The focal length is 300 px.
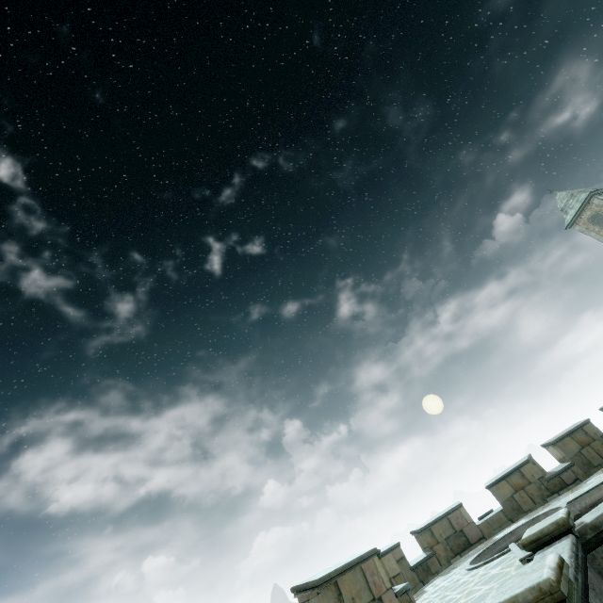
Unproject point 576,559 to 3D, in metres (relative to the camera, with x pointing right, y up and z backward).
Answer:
(3.85, -3.62, -4.23)

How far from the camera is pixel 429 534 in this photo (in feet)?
41.2

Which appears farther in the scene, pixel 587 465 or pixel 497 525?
pixel 497 525

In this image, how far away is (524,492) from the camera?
1238 centimetres

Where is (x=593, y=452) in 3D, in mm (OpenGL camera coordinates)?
(11636, -6034, -12031)

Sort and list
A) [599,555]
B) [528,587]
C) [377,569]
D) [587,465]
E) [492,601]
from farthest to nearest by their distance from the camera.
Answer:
[587,465], [377,569], [599,555], [492,601], [528,587]

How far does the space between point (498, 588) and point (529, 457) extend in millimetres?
11949

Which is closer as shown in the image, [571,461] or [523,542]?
[523,542]

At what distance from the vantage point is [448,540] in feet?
40.9

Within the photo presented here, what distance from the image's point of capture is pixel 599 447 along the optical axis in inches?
480

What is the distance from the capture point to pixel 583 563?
14.9 ft

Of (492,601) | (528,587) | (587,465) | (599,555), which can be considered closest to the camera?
(528,587)

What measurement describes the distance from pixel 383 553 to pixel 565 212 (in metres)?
55.5

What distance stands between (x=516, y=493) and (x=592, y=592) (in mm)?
10481

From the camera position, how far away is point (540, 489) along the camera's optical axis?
1202 centimetres

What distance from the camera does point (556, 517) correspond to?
17.7 feet

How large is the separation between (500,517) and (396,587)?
8565 mm

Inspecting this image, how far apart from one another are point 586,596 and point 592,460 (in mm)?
11768

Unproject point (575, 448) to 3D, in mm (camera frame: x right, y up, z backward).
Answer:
(11021, -5938, -12141)

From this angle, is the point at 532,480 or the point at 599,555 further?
the point at 532,480

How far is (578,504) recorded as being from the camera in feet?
27.6

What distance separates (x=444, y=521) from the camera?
1291 cm

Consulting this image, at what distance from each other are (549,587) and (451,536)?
12.5 m
